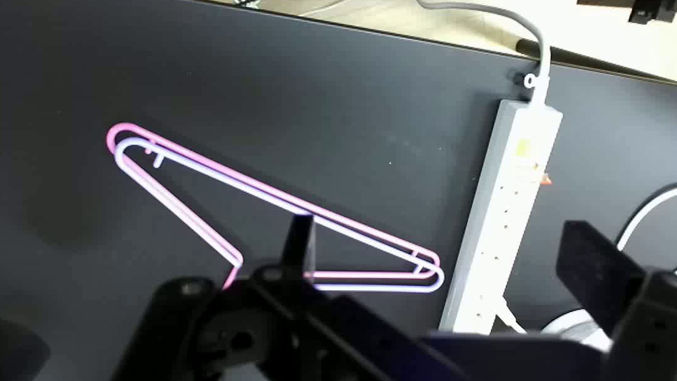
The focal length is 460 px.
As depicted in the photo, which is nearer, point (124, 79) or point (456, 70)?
point (124, 79)

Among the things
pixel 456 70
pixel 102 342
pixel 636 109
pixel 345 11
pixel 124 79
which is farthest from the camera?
pixel 345 11

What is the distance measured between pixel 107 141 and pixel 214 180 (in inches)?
4.11

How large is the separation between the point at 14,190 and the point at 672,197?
72.7cm

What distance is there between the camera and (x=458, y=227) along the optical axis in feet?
1.74

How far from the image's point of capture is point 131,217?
48.1 centimetres

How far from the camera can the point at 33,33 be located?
15.55 inches

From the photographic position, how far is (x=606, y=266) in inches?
5.10

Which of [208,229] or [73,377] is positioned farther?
[73,377]

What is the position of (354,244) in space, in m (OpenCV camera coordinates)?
(0.018, 0.062, 0.524)

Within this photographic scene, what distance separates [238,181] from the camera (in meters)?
0.47

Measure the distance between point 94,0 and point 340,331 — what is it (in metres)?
0.41

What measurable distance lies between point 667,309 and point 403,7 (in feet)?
4.22

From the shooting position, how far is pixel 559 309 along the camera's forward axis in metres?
0.60

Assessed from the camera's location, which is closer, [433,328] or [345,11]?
[433,328]

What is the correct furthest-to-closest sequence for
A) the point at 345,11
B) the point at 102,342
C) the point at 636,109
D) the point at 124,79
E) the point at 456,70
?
the point at 345,11, the point at 102,342, the point at 636,109, the point at 456,70, the point at 124,79

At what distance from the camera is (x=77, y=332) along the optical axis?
539mm

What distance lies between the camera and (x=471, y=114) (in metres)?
0.47

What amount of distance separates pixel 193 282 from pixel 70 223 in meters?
0.44

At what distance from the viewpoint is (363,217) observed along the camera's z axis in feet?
1.67

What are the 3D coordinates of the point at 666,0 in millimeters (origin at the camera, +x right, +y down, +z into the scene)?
(340, -197, 460)

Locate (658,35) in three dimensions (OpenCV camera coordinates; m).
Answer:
(0.945, -0.458, 1.312)

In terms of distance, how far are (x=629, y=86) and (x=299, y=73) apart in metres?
0.35
